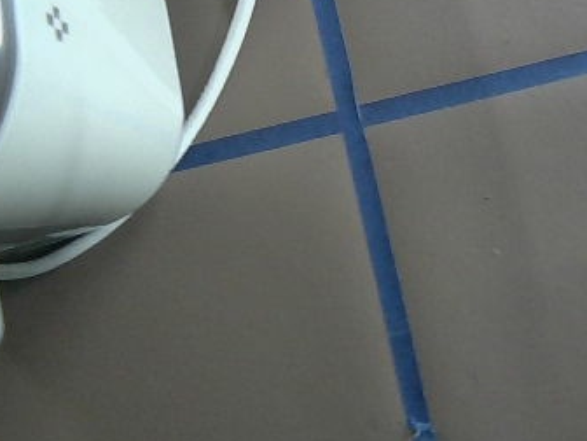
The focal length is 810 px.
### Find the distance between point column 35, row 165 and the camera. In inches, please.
8.2 inches

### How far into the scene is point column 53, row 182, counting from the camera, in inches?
9.0 inches

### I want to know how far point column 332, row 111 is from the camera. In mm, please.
346 millimetres

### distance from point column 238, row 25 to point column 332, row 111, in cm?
5.4 centimetres

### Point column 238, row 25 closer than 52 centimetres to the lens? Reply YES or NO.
YES

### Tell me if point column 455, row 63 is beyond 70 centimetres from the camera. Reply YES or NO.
NO

